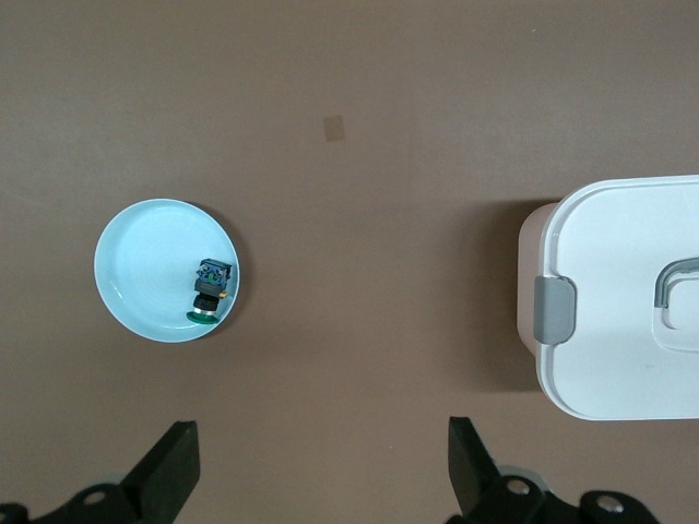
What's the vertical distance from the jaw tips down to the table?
39.0 cm
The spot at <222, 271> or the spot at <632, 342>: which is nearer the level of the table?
the spot at <222, 271>
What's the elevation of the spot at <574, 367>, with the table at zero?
15.5 cm
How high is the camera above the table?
54.3 cm
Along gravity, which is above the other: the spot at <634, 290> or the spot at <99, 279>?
the spot at <634, 290>
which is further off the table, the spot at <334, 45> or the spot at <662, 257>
the spot at <662, 257>
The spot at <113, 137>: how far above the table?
0.0 cm
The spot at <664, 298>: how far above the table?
15.2 cm
